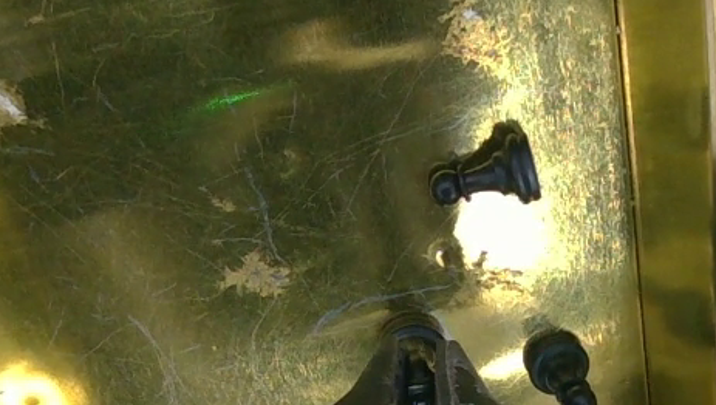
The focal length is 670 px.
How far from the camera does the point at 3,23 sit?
5.73 inches

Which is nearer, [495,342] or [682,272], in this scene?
[682,272]

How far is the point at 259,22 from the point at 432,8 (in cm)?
3.6

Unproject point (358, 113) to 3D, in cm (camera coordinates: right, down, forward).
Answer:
(0.0, -1.9, 15.0)

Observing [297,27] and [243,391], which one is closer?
[297,27]

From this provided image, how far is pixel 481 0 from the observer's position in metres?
0.144

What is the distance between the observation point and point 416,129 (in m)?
0.151

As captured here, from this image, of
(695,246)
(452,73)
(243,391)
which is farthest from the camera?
(243,391)

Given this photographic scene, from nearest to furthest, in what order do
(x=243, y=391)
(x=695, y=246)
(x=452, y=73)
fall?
(x=695, y=246)
(x=452, y=73)
(x=243, y=391)

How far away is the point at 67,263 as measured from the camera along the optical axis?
159 mm

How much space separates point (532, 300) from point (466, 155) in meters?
0.041

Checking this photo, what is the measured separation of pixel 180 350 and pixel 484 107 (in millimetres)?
93

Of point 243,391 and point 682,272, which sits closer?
point 682,272

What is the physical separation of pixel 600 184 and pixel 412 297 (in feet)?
0.173

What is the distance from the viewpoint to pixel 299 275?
0.526 feet

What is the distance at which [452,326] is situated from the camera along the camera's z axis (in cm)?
16.5

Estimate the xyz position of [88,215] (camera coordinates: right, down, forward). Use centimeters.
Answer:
(-5.9, 0.3, 15.6)

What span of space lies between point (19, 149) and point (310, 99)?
2.47 inches

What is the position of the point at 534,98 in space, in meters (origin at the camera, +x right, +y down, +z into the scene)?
(0.040, -0.023, 0.150)

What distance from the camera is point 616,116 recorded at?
5.93 inches

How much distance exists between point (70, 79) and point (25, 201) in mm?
29

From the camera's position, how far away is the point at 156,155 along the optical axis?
0.153 metres

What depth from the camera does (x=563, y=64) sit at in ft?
0.485
